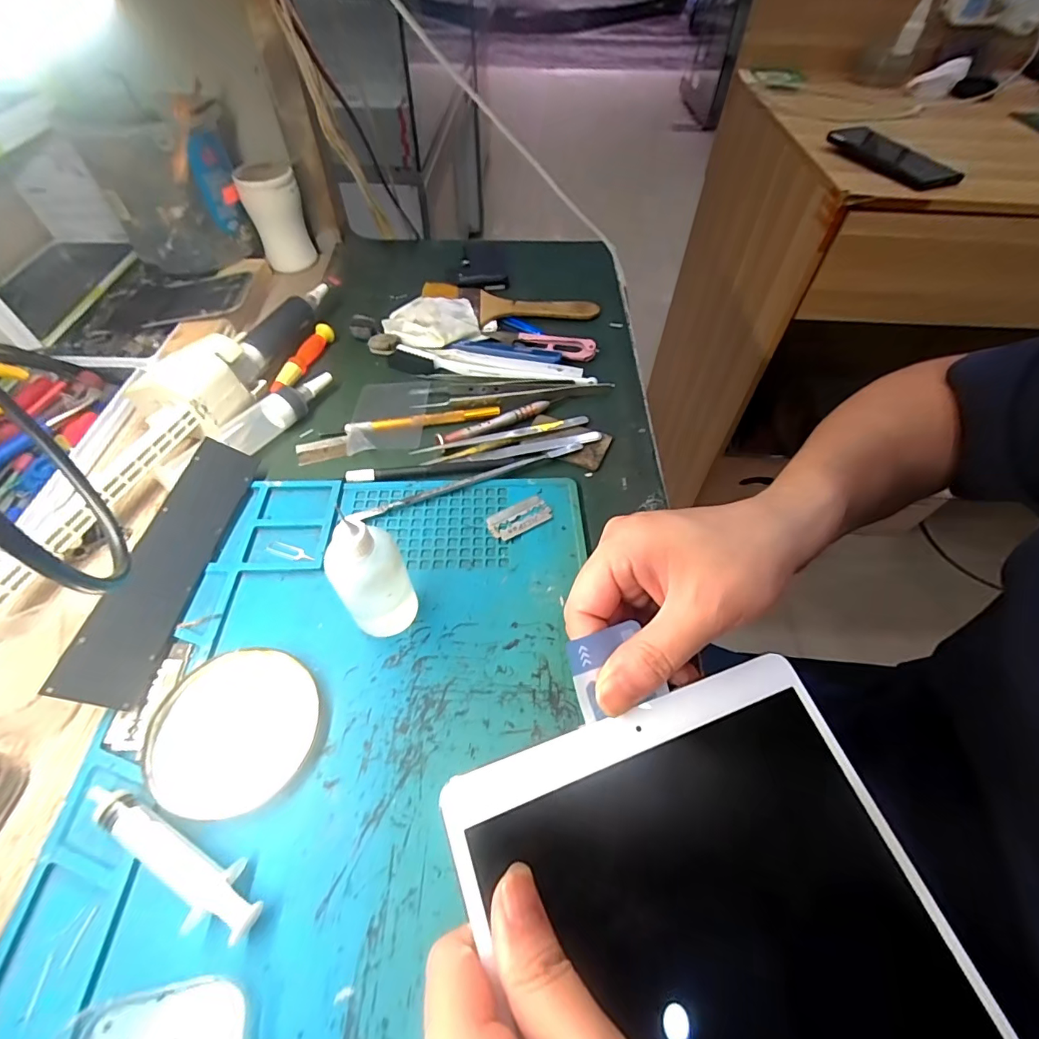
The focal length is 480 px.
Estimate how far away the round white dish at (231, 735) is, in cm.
23.2
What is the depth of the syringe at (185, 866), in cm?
19.8
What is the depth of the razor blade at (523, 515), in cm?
31.2
